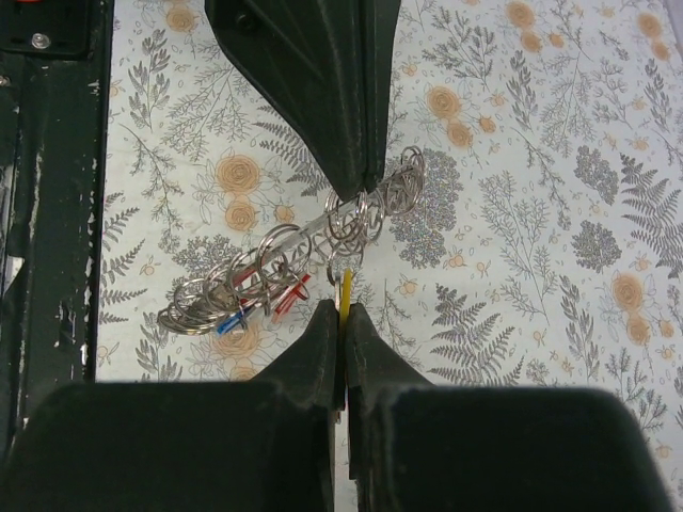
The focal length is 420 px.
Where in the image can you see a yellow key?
[346, 290]

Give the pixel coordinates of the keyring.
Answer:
(280, 254)

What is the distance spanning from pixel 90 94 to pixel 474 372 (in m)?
0.436

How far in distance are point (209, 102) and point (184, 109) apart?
2.5 centimetres

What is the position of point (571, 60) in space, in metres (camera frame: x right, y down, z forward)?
(0.282, -0.250, 0.515)

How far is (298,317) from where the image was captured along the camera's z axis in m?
0.368

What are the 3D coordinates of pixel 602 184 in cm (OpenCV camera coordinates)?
(29.7, -8.9, 47.9)

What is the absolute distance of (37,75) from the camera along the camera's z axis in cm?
36.8

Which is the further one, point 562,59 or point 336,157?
point 562,59

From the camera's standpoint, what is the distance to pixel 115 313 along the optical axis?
337 mm

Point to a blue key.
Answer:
[231, 321]

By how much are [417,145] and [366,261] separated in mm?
140

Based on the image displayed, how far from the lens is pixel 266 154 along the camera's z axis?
39.8 cm

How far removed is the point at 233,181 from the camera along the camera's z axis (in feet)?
1.262

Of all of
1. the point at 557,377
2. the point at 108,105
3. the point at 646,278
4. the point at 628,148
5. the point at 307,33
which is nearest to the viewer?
the point at 307,33

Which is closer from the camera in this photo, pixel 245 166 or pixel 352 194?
pixel 352 194

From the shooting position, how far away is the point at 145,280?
1.143 ft

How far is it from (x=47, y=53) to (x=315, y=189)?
26.6 centimetres

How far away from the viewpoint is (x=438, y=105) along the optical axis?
455mm

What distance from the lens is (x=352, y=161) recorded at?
12.7 centimetres
